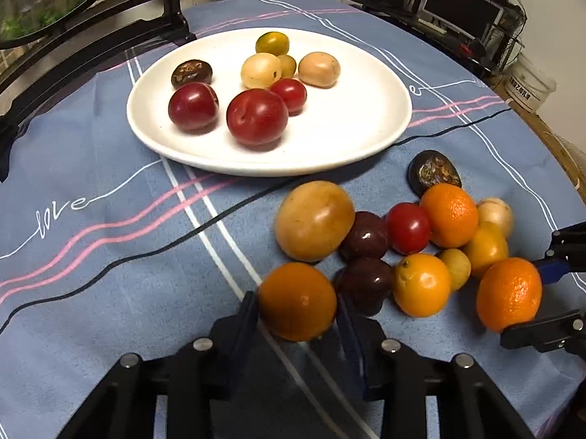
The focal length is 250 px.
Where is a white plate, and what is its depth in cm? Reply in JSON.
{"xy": [337, 145], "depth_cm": 18.3}
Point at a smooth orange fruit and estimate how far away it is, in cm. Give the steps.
Location: (297, 301)
Opposite edges: (270, 272), (324, 332)
Size in pixels = sqrt((324 - 270)**2 + (332 - 272)**2) = 81 px
Actual size ~ 3.7 cm
Depth = focal length * actual size / size in pixels = 250 * 3.7 / 81 = 11.4 cm
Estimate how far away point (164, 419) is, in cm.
9.3
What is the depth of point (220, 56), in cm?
22.8
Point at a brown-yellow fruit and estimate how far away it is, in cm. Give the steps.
Location: (314, 220)
Opposite edges: (287, 256), (338, 185)
Size in pixels = sqrt((338 - 287)**2 + (256 - 185)**2) = 87 px
Actual size ~ 4.6 cm
Depth = focal length * actual size / size in pixels = 250 * 4.6 / 87 = 13.2 cm
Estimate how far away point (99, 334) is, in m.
0.107
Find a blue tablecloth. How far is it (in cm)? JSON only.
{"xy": [89, 260], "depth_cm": 12.5}
